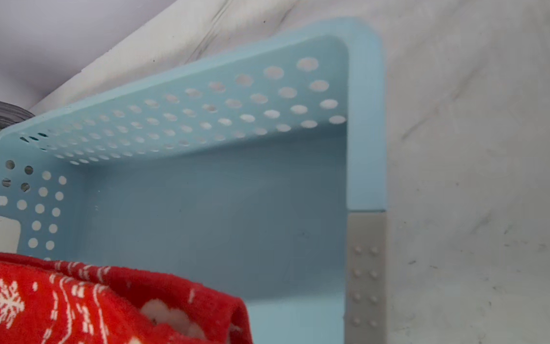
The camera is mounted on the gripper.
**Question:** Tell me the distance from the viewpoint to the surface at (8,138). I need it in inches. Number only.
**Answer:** 9.2

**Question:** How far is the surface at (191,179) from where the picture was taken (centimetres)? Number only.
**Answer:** 24.3

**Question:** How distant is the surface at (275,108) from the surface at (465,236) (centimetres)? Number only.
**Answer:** 10.7

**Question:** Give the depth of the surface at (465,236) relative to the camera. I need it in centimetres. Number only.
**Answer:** 17.2

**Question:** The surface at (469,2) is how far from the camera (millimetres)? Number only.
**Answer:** 206

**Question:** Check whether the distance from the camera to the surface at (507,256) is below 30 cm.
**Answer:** yes

